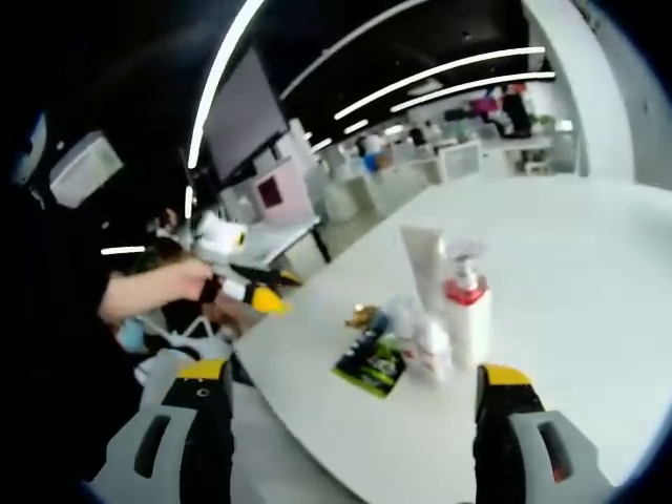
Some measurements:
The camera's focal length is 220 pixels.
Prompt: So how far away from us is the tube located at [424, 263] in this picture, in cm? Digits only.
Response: 23.0

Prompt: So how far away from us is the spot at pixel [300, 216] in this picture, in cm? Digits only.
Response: 77.7

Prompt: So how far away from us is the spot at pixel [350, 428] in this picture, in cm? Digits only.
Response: 23.0

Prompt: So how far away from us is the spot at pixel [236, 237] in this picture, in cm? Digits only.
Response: 31.8

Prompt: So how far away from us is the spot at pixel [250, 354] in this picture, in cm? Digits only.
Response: 45.8

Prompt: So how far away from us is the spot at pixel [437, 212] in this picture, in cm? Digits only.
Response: 75.1

